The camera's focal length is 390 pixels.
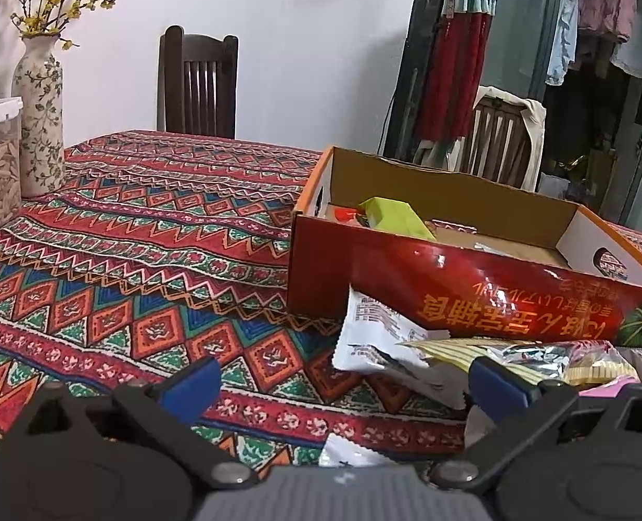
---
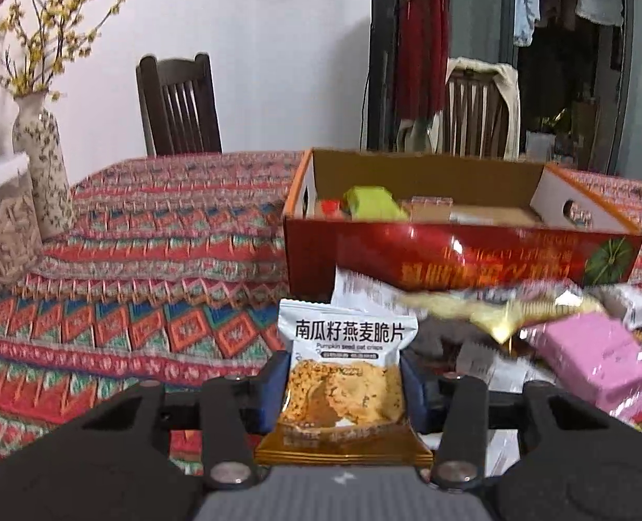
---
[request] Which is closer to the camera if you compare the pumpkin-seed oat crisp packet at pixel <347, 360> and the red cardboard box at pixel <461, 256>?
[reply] pumpkin-seed oat crisp packet
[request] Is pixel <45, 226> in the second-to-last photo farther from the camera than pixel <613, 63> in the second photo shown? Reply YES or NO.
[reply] NO
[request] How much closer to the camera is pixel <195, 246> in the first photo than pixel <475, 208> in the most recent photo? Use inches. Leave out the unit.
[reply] 6.5
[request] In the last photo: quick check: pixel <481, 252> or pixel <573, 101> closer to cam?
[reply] pixel <481, 252>
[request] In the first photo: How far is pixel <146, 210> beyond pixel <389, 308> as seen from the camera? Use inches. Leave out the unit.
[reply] 5.6
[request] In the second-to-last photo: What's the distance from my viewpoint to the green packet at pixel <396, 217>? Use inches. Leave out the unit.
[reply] 12.3
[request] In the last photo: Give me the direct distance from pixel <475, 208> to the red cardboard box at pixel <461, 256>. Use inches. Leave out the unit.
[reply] 9.2
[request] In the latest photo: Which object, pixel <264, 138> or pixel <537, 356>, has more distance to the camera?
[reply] pixel <264, 138>
